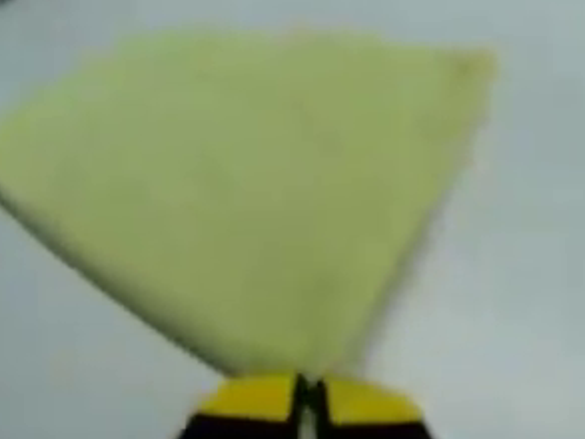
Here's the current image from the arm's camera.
camera-nearest of the point at [316, 108] and the point at [272, 322] = the point at [272, 322]
proximity winner the point at [100, 100] vs the point at [378, 124] = the point at [378, 124]
the point at [326, 84] z distance from camera = 24.1 cm
the point at [226, 36] to the point at [326, 84] straight line = 13.2 cm
the point at [226, 36] camera range = 32.3 cm
the point at [64, 168] depth (from camera) = 25.2 cm
